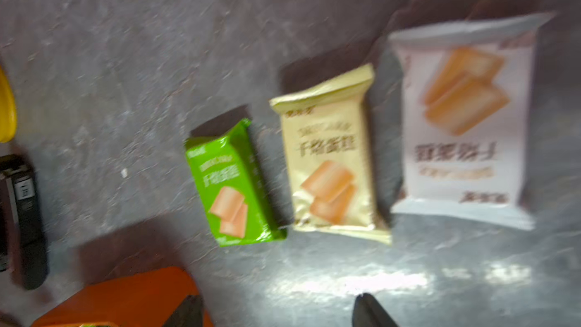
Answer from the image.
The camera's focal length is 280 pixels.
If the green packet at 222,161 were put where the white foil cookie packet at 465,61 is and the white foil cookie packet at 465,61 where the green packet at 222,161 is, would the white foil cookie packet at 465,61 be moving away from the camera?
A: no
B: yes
B: yes
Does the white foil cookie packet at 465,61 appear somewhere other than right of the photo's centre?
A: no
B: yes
A: no
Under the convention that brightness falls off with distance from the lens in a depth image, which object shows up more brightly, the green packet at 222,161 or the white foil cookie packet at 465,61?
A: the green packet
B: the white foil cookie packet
B: the white foil cookie packet
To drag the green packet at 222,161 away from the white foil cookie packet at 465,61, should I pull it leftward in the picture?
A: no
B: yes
B: yes
